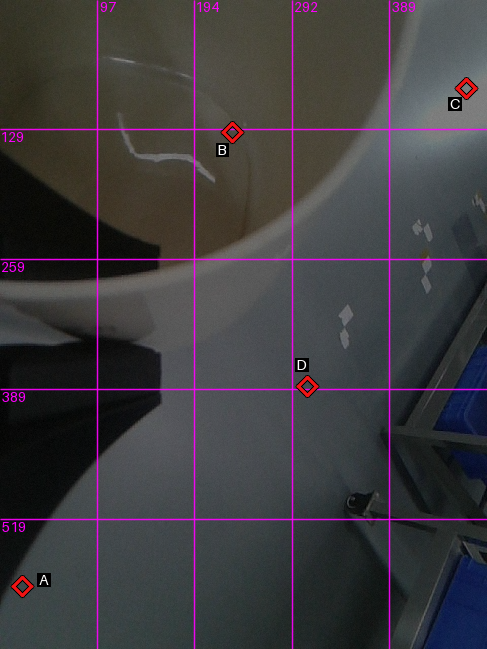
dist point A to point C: 2.41 m
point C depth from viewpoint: 2.23 m
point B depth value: 0.20 m
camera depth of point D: 1.51 m
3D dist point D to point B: 1.34 m
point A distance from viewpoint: 0.99 m
